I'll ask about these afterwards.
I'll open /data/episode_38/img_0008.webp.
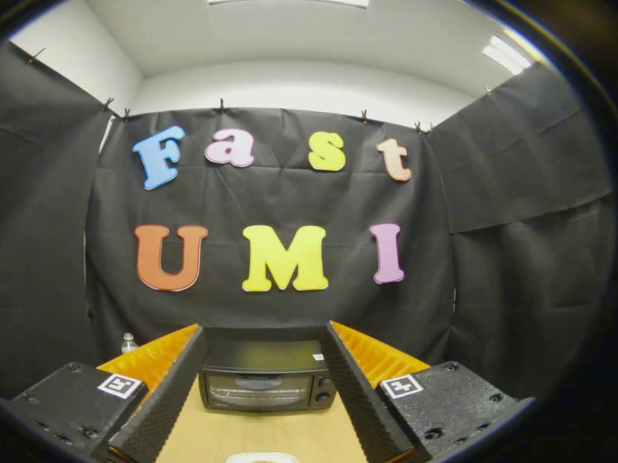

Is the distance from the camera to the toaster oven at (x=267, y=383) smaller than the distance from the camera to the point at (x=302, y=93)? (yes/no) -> yes
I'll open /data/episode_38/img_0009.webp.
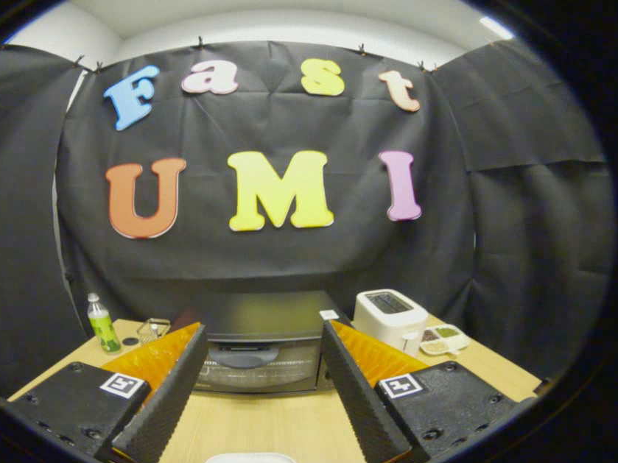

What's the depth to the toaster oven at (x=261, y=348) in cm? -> 32.5
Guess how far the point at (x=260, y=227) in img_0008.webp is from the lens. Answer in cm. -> 95.1
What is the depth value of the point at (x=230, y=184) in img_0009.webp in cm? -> 72.7
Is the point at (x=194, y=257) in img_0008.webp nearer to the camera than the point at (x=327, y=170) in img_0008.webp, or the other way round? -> point at (x=194, y=257) in img_0008.webp
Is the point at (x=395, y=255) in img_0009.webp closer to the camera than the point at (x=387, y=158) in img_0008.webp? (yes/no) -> yes
